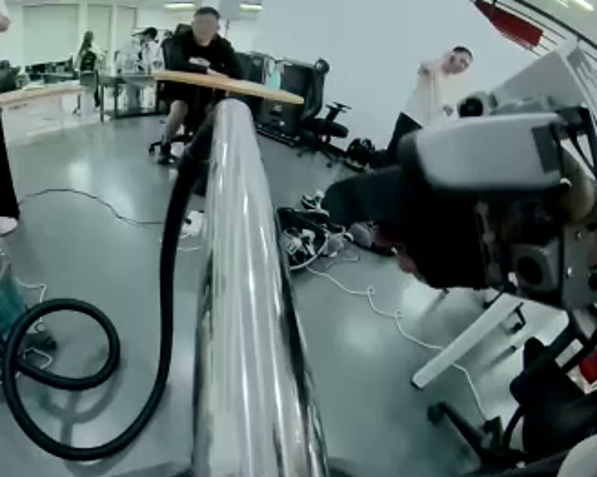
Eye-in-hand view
In this photo, of the spot at pixel (x=141, y=128) and the spot at pixel (x=79, y=148), the one closer to the camera is the spot at pixel (x=79, y=148).
Seen from the camera, the spot at pixel (x=459, y=361) lies at a depth of 1.4 m.
The range from the camera to the spot at pixel (x=20, y=253) is 1.0 m.
The z-distance from the camera to the spot at pixel (x=186, y=290) is 1.1 m.
Taking depth into account, the spot at pixel (x=79, y=148) and the spot at pixel (x=20, y=253) are 1.6 m apart.
The spot at pixel (x=275, y=135) lies at roughly 3.8 m from the camera.
The depth of the spot at pixel (x=121, y=110) is 3.2 m.
